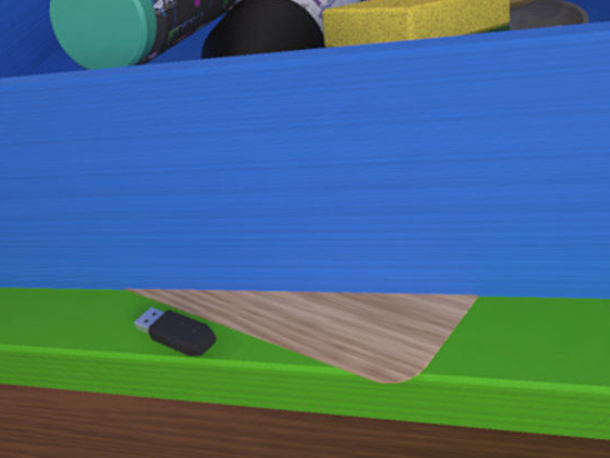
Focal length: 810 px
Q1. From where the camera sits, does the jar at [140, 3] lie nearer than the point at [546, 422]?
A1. No

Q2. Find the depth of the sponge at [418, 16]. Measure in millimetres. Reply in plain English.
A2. Close to 418 mm.

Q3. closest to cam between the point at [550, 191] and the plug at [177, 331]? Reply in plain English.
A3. The point at [550, 191] is nearer.

